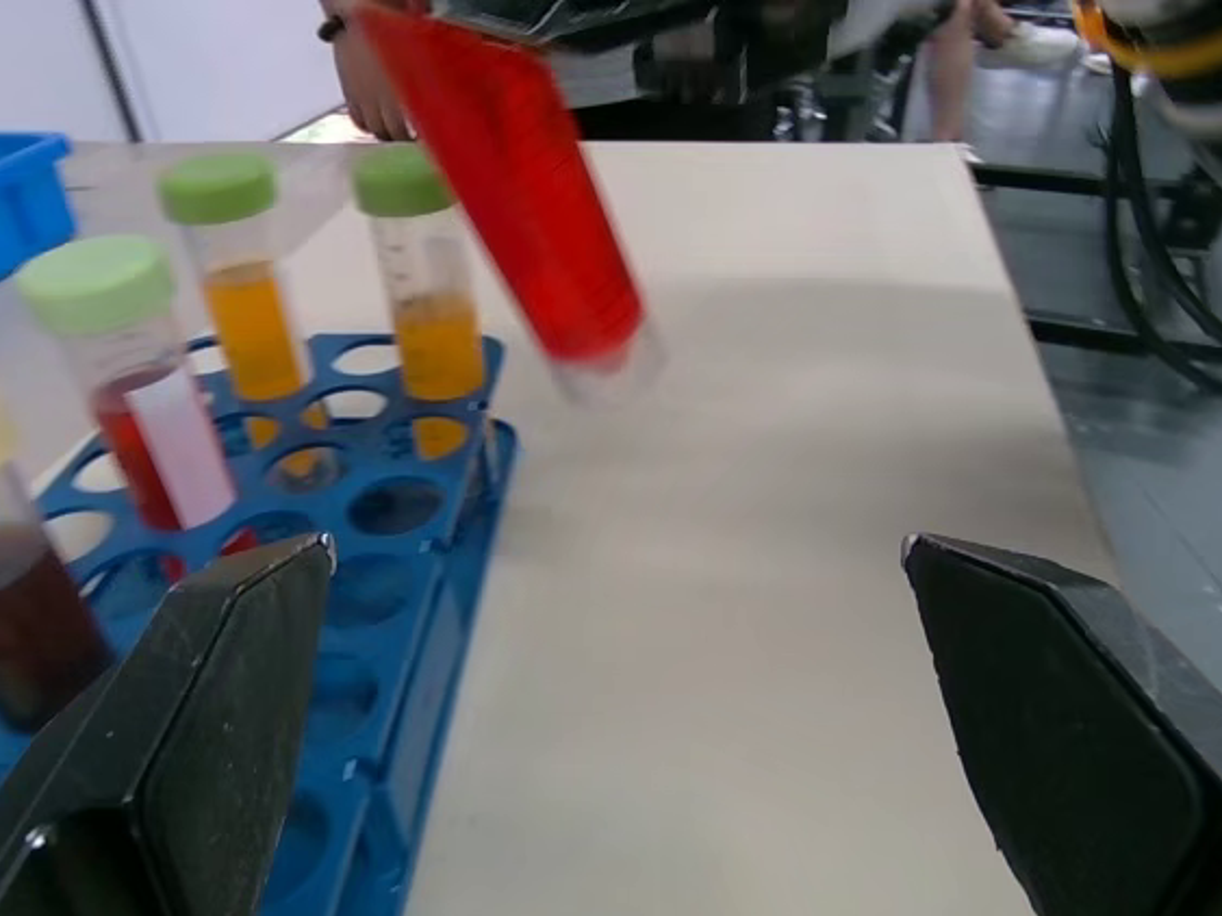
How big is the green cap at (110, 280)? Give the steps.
Actual size ≈ 3.3 cm
Edges: (31, 307), (169, 261)
Size in pixels = √((169 - 31)² + (307 - 261)²) = 145 px
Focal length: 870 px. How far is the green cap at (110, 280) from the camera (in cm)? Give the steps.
Depth = focal length × actual size / size in pixels = 870 × 3.3 / 145 = 19.8 cm
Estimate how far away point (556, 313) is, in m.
0.18
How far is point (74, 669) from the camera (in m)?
0.19
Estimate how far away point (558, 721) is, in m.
0.24
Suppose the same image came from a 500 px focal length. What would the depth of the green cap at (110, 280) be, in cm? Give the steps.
Depth = focal length × actual size / size in pixels = 500 × 3.3 / 145 = 11.4 cm
